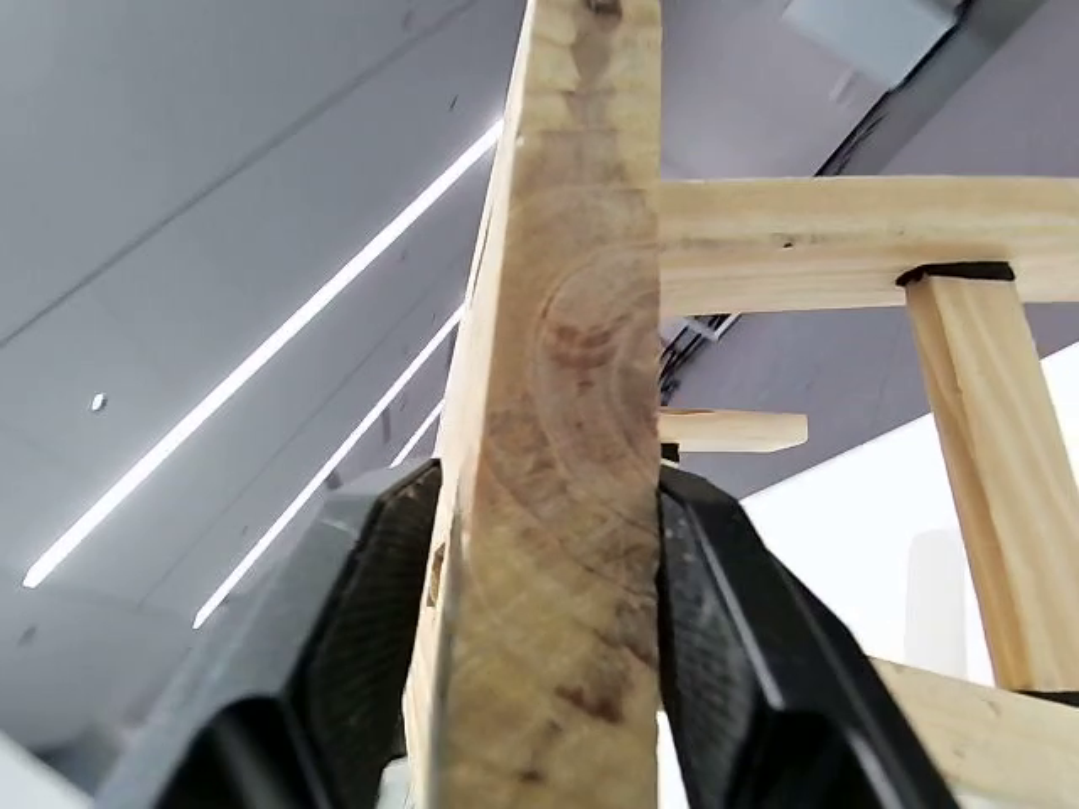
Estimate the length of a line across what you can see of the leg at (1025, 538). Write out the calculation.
Real size ≈ 11.2 cm
Edge pixels: (958, 264), (1062, 688)
Apparent size = √((1062 - 958)² + (688 - 264)²) = 437 px
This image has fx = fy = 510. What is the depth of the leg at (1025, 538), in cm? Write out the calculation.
Distance from the camera = focal length × real size / apparent size = 510 × 11.2 / 437 = 13.1 cm
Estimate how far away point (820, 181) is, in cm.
13.6
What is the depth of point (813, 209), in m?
0.135
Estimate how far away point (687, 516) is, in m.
0.075
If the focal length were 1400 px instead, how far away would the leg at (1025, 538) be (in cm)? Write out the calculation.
Distance from the camera = focal length × real size / apparent size = 1400 × 11.2 / 437 = 35.9 cm
